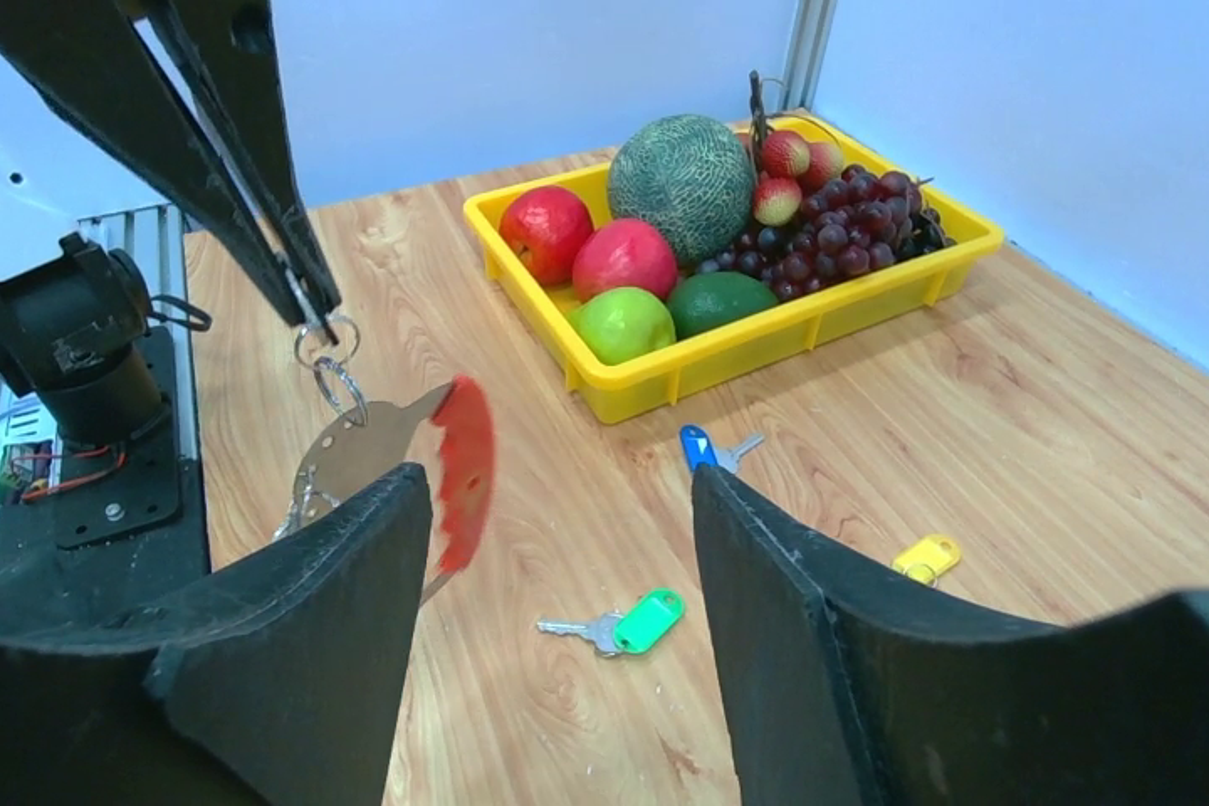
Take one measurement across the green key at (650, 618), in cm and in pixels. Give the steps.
Actual span ≈ 4.6 cm
Endpoints: (620, 649), (676, 593)
Span in pixels = √((676 - 620)² + (649 - 593)²) = 79 px
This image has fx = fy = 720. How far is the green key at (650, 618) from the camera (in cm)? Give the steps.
Distance = focal length · actual span / span in pixels = 720 · 4.6 / 79 = 41.9 cm
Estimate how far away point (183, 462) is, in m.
0.479
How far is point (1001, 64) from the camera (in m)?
0.655
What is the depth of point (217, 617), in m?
0.074
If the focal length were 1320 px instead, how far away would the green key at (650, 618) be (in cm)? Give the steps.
Distance = focal length · actual span / span in pixels = 1320 · 4.6 / 79 = 76.9 cm
